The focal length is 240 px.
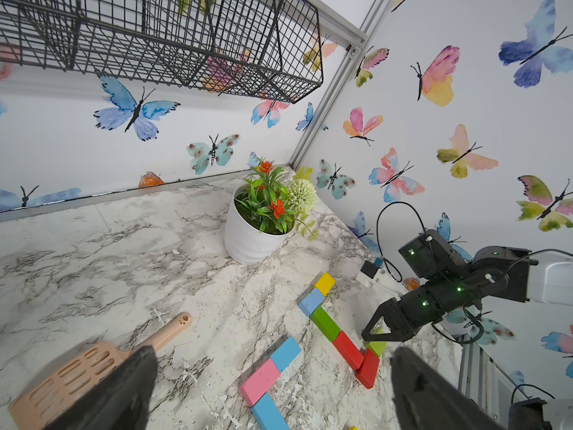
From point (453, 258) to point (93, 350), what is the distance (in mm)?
518

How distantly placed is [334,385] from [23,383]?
42.1 cm

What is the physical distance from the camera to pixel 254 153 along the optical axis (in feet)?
2.41

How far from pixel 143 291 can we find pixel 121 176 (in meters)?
0.24

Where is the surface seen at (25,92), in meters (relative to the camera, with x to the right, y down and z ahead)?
(-0.336, -0.147, 0.292)

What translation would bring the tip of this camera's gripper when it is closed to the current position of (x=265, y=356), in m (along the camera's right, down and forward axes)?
(-0.030, 0.166, 0.297)

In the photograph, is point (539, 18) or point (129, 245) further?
point (539, 18)

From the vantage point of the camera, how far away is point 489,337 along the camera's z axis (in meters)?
0.69

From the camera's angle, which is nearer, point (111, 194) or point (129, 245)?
point (129, 245)

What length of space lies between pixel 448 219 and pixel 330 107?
1.549 feet

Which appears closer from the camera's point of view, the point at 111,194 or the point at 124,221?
the point at 124,221

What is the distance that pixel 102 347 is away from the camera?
27.5cm

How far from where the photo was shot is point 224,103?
1.748ft

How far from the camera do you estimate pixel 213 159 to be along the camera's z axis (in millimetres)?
626

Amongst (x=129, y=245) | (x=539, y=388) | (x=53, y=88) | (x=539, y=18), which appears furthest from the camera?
(x=539, y=388)

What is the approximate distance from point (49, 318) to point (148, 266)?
131 millimetres

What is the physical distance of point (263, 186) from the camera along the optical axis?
0.41 metres

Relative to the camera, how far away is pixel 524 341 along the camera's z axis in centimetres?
64.8

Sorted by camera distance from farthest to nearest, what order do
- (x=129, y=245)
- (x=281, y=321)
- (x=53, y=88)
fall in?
(x=281, y=321)
(x=129, y=245)
(x=53, y=88)

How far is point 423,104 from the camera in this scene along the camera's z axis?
2.191ft

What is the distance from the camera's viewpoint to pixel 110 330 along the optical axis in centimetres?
30.8

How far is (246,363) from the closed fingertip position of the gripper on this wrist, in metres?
0.33

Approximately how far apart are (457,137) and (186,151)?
669mm

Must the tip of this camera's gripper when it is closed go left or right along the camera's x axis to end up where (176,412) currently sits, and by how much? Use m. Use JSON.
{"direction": "left", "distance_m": 0.133}

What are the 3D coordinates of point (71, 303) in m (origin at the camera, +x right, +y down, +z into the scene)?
(-0.292, 0.112, 0.306)

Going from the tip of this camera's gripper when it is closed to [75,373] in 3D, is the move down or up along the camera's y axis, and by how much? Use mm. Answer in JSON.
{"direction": "down", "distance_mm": 112}

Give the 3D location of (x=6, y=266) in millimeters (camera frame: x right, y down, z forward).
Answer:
(-372, 64, 296)
